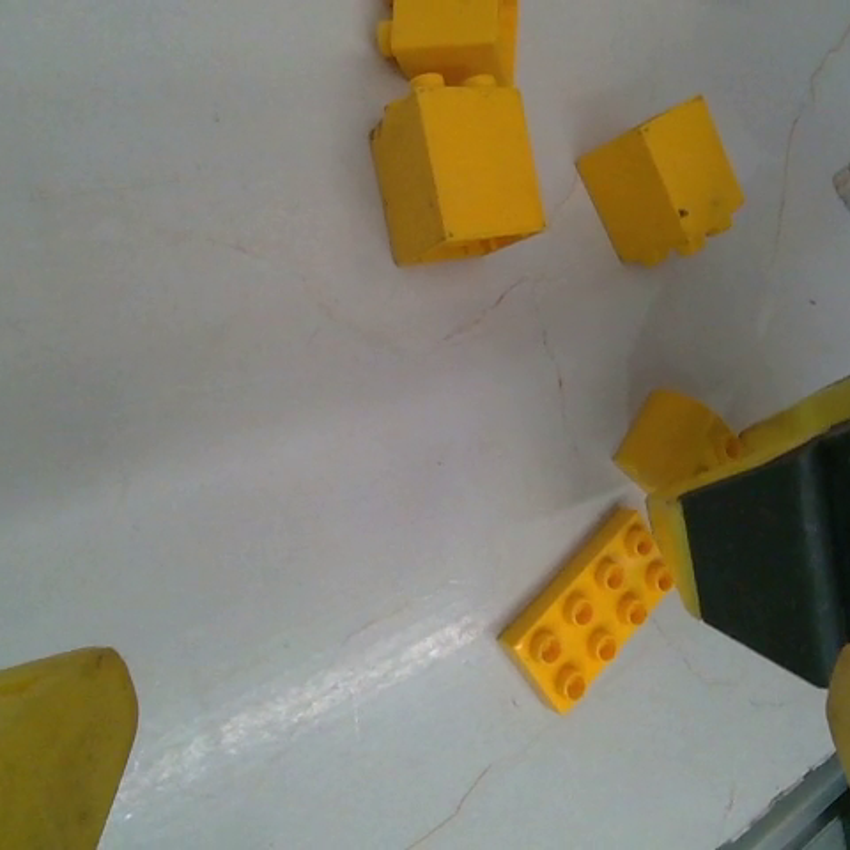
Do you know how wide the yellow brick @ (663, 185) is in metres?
It measures about 0.043 m.
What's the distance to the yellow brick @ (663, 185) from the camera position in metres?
It's about 0.211 m away.
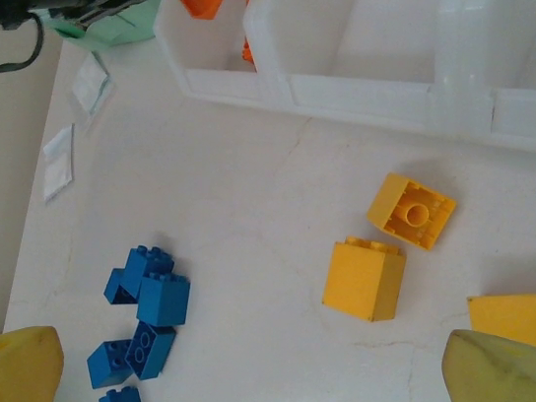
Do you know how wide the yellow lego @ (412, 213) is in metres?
It measures about 0.039 m.
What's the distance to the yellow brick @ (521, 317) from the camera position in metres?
It's about 0.163 m away.
